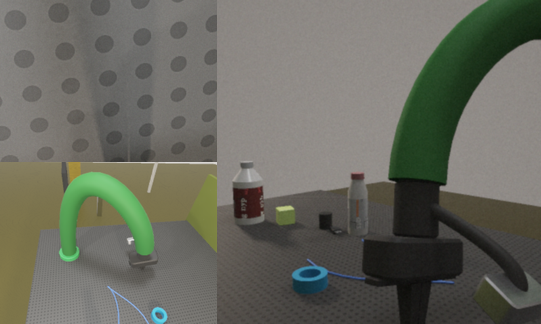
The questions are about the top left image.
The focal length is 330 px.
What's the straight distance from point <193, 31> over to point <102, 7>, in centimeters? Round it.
Best guess: 3 centimeters.
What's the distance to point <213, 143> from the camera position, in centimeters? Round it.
Estimated at 12 centimeters.
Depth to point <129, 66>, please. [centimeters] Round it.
It's roughly 9 centimeters from the lens.
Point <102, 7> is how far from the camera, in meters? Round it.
Maybe 0.08 meters.
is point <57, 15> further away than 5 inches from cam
nope
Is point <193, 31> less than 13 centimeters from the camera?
yep
